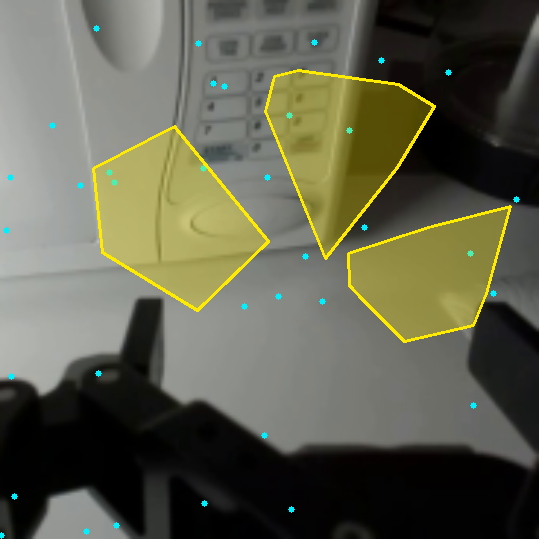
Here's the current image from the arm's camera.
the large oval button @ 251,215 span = 6.5 cm
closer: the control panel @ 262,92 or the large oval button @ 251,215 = The control panel
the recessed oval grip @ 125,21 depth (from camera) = 22.0 cm
